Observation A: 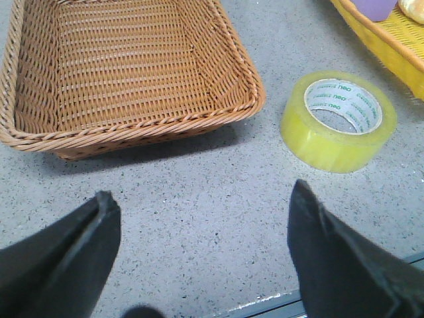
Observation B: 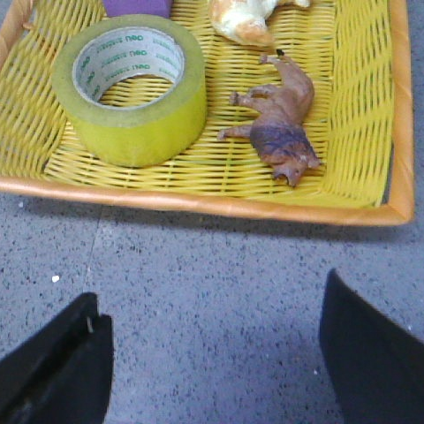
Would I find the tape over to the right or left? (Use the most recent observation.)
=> left
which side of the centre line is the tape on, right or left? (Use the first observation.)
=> right
